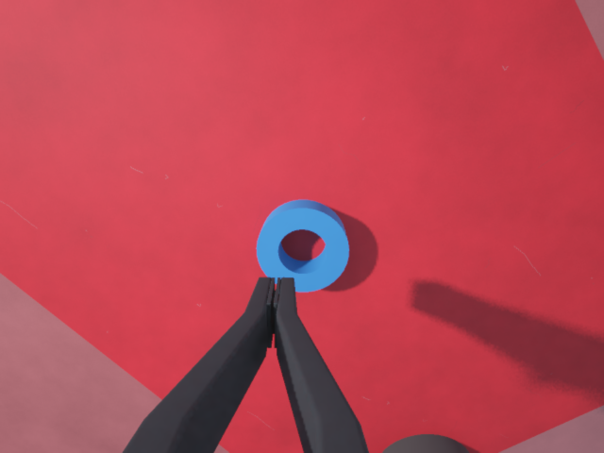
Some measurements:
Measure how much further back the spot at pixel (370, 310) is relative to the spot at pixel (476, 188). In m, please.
Approximately 0.036 m.
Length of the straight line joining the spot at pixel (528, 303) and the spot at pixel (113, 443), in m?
Somewhere around 0.388 m.
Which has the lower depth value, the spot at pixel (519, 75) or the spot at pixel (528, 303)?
The spot at pixel (519, 75) is closer to the camera.
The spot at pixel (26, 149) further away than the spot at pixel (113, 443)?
No.
